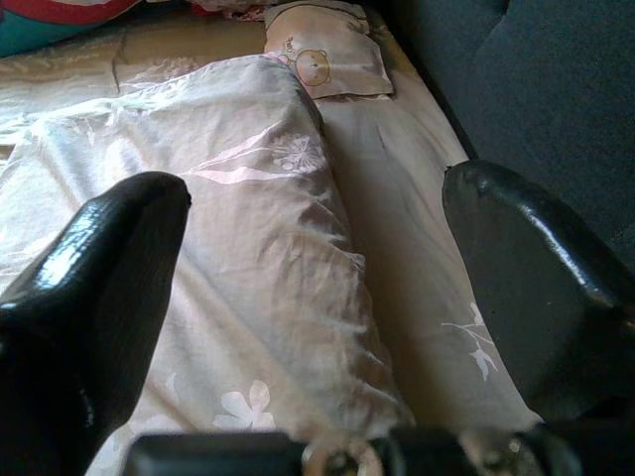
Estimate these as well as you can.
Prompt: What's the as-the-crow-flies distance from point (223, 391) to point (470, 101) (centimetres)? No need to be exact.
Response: 45 cm.

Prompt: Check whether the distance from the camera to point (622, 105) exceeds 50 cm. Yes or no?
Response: No.

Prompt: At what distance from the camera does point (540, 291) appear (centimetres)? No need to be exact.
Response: 6 cm.

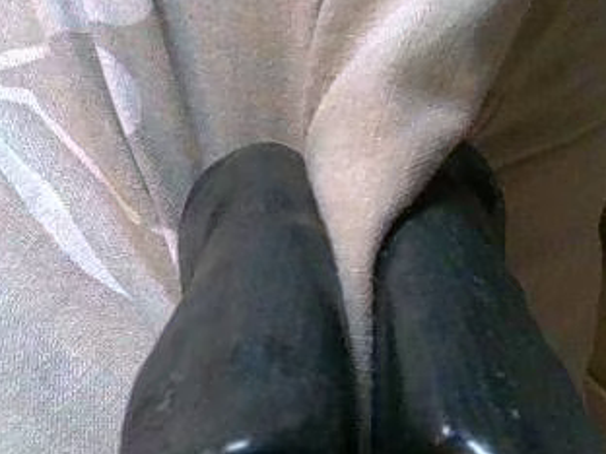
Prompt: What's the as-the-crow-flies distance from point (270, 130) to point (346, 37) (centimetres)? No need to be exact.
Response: 2 cm.

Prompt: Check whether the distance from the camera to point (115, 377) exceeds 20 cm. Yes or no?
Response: No.

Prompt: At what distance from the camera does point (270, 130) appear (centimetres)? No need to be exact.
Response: 9 cm.

